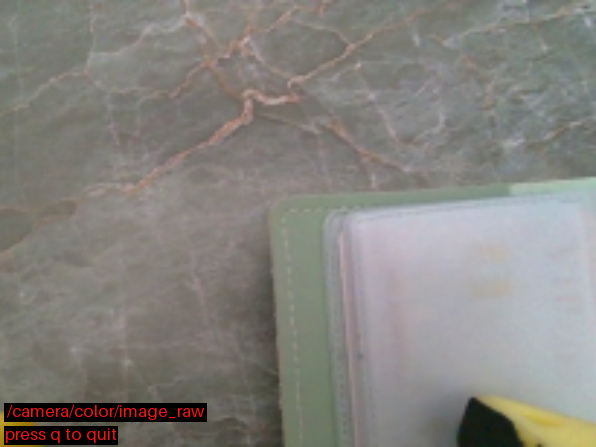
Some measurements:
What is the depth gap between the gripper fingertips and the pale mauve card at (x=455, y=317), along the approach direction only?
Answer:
10 mm
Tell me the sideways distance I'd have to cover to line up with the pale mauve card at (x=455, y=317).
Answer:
right: 45 mm
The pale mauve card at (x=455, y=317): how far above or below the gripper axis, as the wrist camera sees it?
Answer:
up: 21 mm
